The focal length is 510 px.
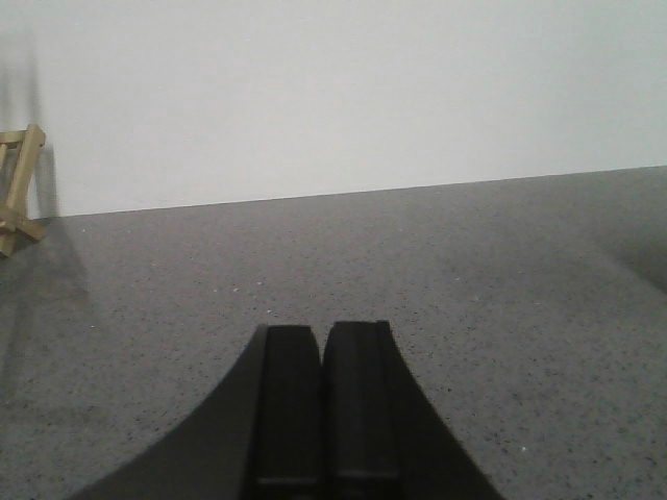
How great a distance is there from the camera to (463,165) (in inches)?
26.84

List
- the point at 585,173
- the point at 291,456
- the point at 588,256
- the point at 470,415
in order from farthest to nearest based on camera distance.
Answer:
1. the point at 585,173
2. the point at 588,256
3. the point at 470,415
4. the point at 291,456

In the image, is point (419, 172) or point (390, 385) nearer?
point (390, 385)

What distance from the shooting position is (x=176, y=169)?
68.0cm

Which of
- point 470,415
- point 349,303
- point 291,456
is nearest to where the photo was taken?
point 291,456

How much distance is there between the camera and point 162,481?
6.4 cm

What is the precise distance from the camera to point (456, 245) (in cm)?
49.3

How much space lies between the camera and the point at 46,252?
0.558 metres

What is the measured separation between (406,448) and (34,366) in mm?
353

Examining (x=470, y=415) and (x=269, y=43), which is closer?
(x=470, y=415)

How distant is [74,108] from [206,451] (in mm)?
676

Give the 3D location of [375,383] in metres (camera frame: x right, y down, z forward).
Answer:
(0.010, 0.028, 0.092)

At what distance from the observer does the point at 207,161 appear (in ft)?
2.221

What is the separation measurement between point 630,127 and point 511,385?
51.7cm

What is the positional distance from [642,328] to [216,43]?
1.736 feet

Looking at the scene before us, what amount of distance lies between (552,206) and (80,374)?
485 mm

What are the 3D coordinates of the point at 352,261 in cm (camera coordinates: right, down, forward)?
(2.8, 3.1, 47.4)

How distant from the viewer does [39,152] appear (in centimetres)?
67.2

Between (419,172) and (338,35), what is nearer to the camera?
(338,35)

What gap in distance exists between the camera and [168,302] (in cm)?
42.7

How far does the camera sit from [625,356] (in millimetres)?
313

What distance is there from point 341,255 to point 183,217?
0.245 metres

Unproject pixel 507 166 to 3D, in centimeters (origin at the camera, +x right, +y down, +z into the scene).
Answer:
(24.4, -8.2, 68.3)
